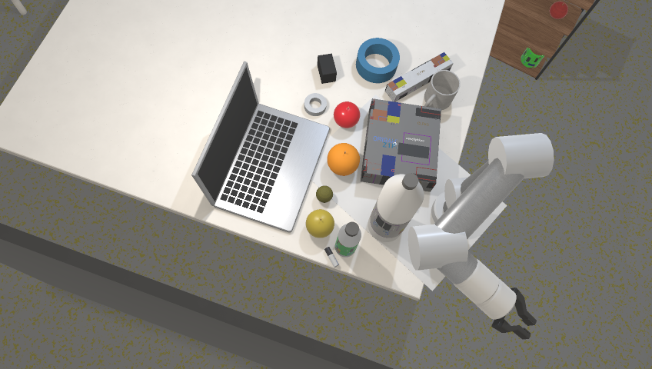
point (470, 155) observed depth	7.6ft
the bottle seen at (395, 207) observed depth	3.7ft
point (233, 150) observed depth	4.5ft
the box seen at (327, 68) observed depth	4.8ft
